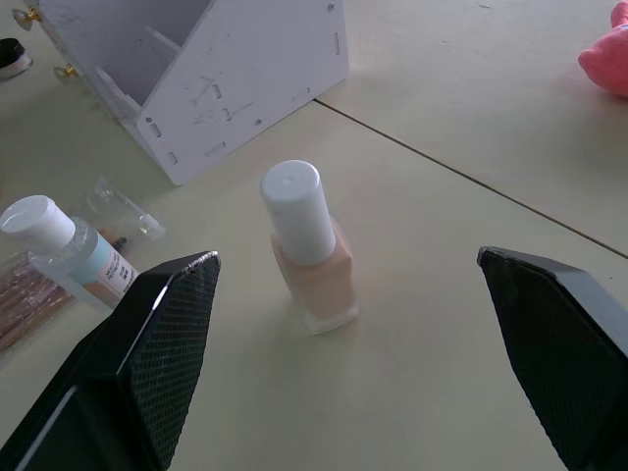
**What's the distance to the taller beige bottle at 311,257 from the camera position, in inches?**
6.7

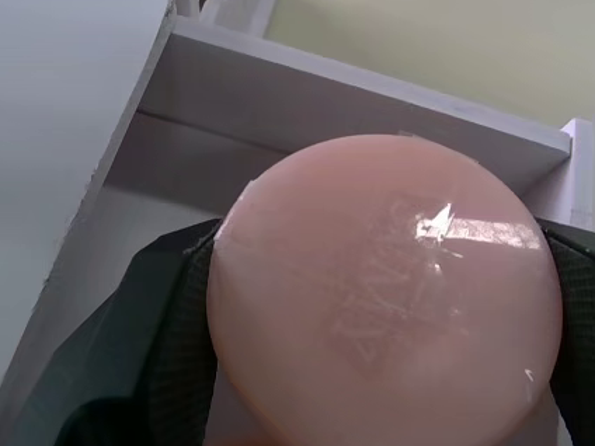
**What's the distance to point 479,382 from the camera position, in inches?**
3.1

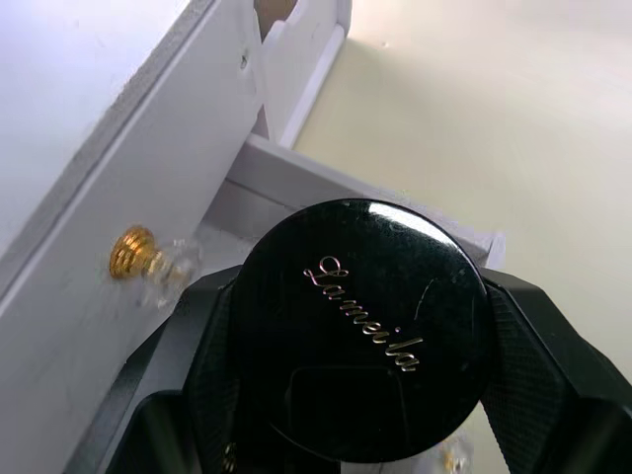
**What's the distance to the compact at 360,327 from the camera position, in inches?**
2.8

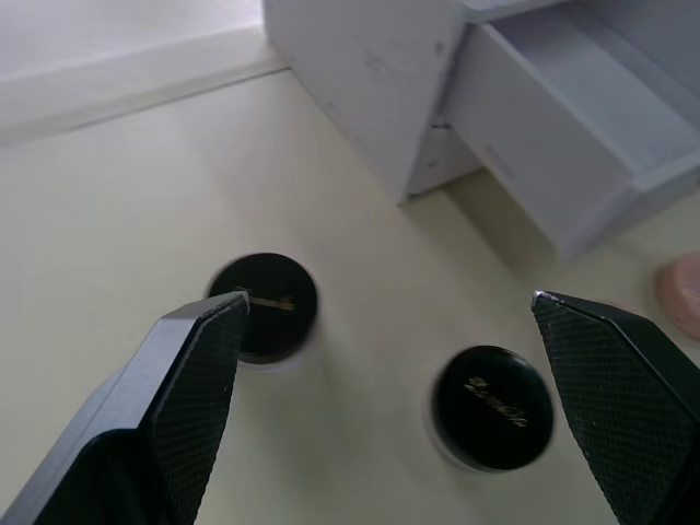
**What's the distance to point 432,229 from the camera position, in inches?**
10.2

